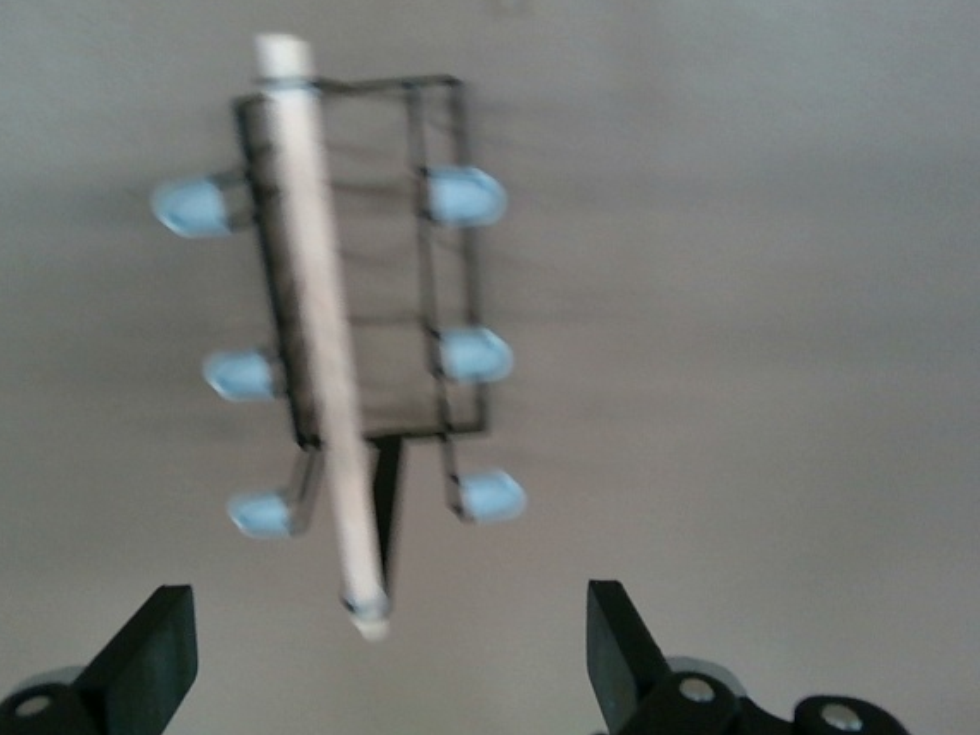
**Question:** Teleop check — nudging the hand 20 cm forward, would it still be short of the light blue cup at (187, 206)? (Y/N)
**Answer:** N

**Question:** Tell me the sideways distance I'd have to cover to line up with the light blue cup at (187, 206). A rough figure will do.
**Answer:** left 3 in

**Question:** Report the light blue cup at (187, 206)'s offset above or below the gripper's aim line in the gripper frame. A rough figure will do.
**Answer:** up 4 in

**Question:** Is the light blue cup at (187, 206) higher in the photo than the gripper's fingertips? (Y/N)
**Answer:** Y

